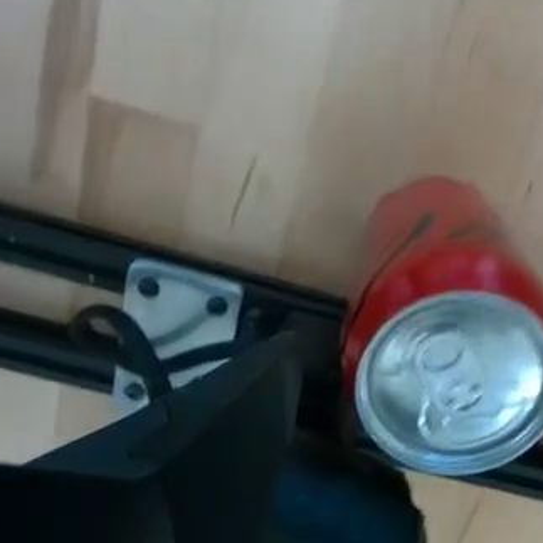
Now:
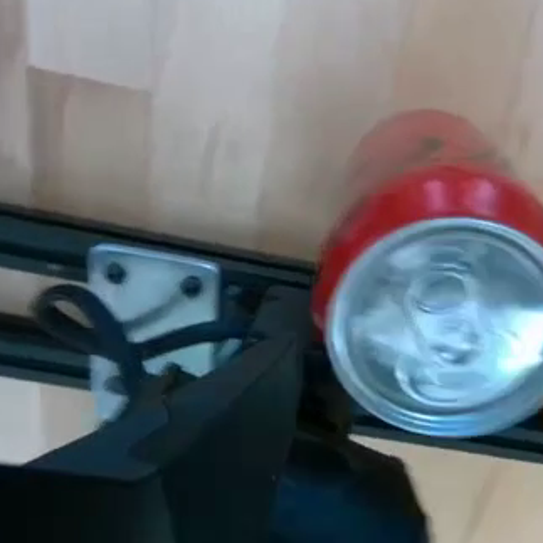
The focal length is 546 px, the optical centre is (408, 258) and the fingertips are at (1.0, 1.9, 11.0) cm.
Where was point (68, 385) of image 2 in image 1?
[86, 388]
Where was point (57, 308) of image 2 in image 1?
[93, 325]
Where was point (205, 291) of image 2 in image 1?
[228, 311]
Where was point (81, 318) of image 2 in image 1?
[113, 335]
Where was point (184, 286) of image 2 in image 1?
[209, 305]
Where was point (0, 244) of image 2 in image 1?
[46, 253]
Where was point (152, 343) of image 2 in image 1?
[176, 359]
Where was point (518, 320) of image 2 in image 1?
[514, 379]
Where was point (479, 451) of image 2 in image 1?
[470, 481]
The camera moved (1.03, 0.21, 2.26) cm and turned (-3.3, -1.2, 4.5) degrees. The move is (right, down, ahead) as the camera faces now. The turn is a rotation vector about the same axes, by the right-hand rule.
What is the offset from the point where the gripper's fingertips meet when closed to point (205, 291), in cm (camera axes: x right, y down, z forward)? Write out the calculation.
Same point in image 1: (228, 311)
Lens distortion: small
With the camera's turn undone = (228, 311) rotated by (3.3, 1.2, -4.5) degrees = (245, 293)
Parallax in x = 245 − 205 = 40 px
Pixels from centre = 245 − 408 = -163 px
Depth = (focal length × move right − pixels from centre × move ahead) ÷ parallax = (546 × 1.03 − (-163) × 2.26) ÷ 40 = (562.38 − (-368.38)) ÷ 40 = 930.76 ÷ 40 = 23.3 cm
Right of the camera = (x − centre x) × depth ÷ focal length = (205 − 408) × 23.3 ÷ 546 = -8.7 cm
Down from the camera = (y − centre y) × depth ÷ focal length = (291 − 258) × 23.3 ÷ 546 = 1.4 cm
From the fingertips = (right, down, depth) − fingertips = (-8.7, 1.4, 23.3) − (1.0, 1.9, 11.0) = (-9.7, -0.5, 12.3) cm
If I closed now, would that point be between the fingertips? no
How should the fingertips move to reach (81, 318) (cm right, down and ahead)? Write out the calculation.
Same point in image 1: (113, 335)
Lens distortion: small
With the camera's turn undone = (113, 335) rotated by (3.3, 1.2, -4.5) degrees = (135, 325)
Parallax in x = 135 − 81 = 54 px
Pixels from centre = 135 − 408 = -273 px
Depth = (focal length × move right − pixels from centre × move ahead) ÷ parallax = (546 × 1.03 − (-273) × 2.26) ÷ 54 = (562.38 − (-616.98)) ÷ 54 = 1179.36 ÷ 54 = 21.8 cm
Right of the camera ≈ -13.2 cm
Down from the camera ≈ 2.4 cm
From the fingertips = (right, down, depth) − fingertips = (-13.2, 2.4, 21.8) − (1.0, 1.9, 11.0) = (-14.2, 0.5, 10.8) cm
If I closed now, would that point be between the fingertips? no
